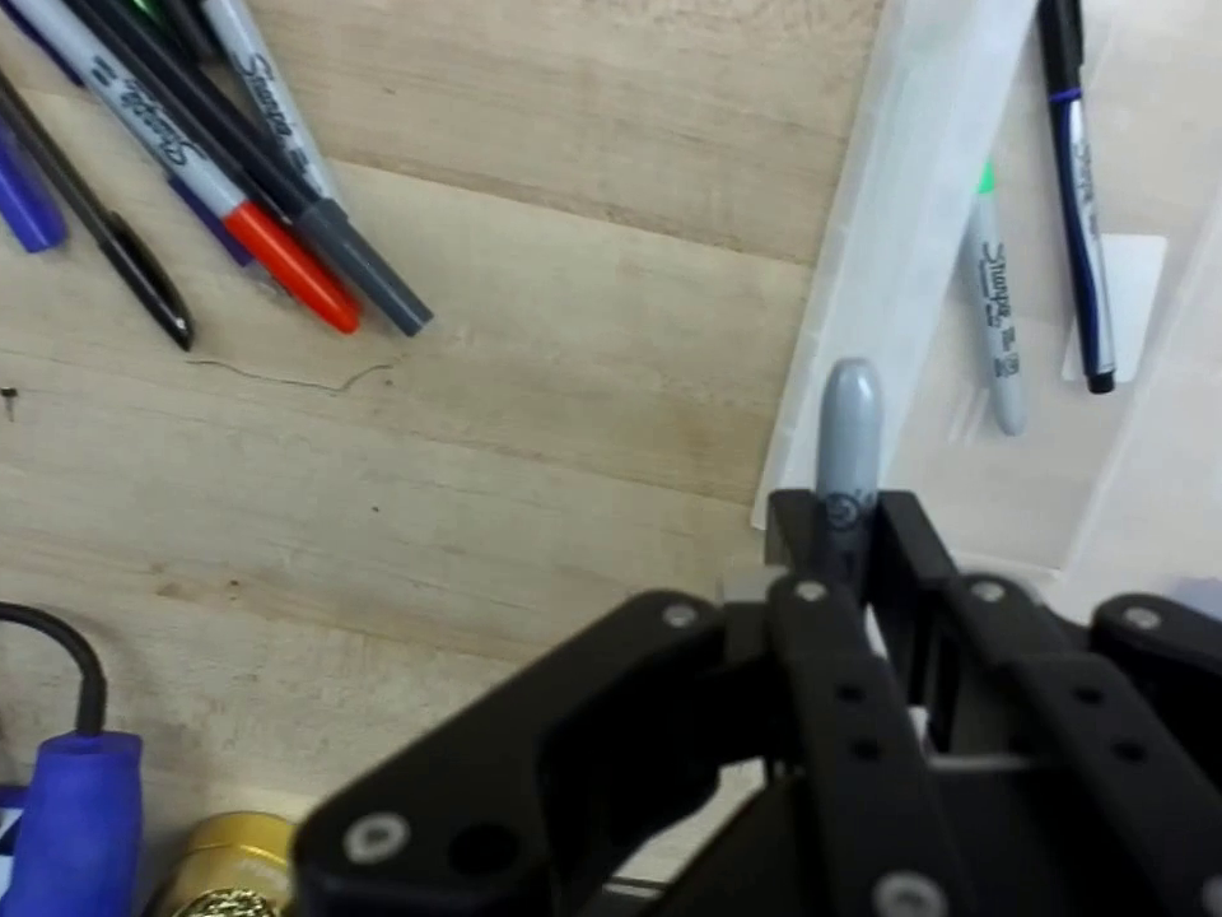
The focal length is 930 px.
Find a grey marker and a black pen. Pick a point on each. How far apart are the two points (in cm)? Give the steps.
Grey marker: pixel (852, 403), depth: about 15.4 cm
Black pen: pixel (1072, 144), depth: about 28.4 cm
Gap across the image: about 12.6 cm
Depth gap = 28.4 - 15.4 = 13.0 cm
Distance = sqrt(gap across the image^2 + depth gap^2) = sqrt(12.6^2 + 13.0^2) = 18.1 cm
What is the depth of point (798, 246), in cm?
31.2
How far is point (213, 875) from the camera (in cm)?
39.6
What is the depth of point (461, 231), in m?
0.311
